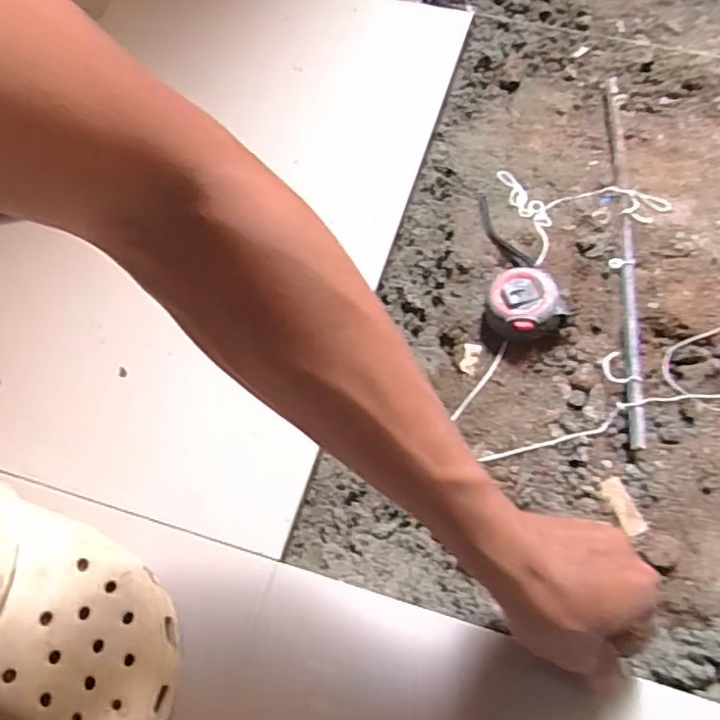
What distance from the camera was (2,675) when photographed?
0.36 m

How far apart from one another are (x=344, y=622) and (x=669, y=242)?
0.44m

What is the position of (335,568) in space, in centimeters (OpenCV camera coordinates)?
(-1.7, 14.3, 43.7)

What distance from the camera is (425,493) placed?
0.29 meters

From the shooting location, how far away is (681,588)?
447mm

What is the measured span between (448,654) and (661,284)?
363 millimetres

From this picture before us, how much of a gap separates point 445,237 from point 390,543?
28.5 cm

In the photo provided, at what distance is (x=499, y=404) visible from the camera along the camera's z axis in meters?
0.53

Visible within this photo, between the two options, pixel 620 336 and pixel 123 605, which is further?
pixel 620 336

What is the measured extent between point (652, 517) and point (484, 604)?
146mm

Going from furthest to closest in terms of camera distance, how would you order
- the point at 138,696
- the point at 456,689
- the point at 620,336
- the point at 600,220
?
1. the point at 600,220
2. the point at 620,336
3. the point at 456,689
4. the point at 138,696

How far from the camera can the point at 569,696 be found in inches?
15.35

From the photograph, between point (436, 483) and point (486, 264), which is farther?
point (486, 264)

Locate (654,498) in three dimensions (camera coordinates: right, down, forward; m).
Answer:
(0.221, 0.104, 0.479)

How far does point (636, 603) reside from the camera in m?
0.33

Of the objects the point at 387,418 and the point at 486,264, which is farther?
the point at 486,264

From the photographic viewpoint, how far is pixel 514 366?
54.3 centimetres

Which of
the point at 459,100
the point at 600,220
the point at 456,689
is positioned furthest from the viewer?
the point at 459,100

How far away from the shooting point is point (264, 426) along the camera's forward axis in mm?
479

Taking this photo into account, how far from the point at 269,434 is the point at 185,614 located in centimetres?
13.4

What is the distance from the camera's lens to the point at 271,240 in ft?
0.81

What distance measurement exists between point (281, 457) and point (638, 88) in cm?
54.7

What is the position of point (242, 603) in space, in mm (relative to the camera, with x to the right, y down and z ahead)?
(-79, 163, 428)
